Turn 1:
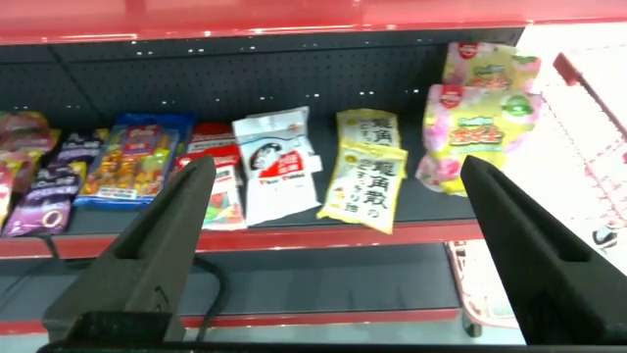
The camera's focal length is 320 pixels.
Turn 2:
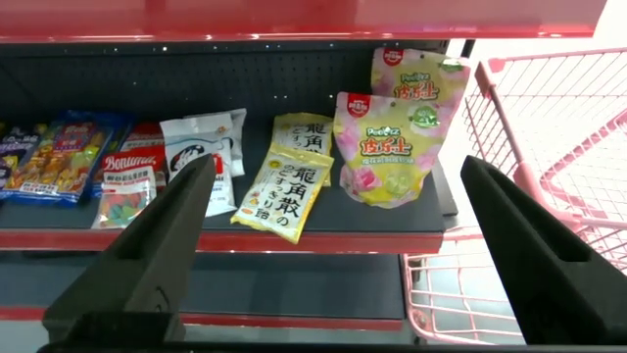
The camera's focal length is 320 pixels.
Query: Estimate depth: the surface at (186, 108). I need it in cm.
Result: 71.6
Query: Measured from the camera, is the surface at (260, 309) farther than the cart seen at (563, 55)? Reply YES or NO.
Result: YES.
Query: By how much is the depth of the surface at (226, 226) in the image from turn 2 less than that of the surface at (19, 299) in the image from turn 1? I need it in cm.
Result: 33.4
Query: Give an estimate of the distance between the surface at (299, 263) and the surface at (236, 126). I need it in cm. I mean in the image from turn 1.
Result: 47.2
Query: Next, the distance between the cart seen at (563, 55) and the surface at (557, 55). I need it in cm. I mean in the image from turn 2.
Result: 0.8
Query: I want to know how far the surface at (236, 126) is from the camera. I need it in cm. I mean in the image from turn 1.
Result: 63.8
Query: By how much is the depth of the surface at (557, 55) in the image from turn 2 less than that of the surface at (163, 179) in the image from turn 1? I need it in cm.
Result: 12.0
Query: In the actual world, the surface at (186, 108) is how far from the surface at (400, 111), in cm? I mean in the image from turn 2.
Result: 47.5
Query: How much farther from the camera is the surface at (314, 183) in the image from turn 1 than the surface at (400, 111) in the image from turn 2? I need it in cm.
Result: 13.8
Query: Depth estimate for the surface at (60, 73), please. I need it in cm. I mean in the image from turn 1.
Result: 64.2
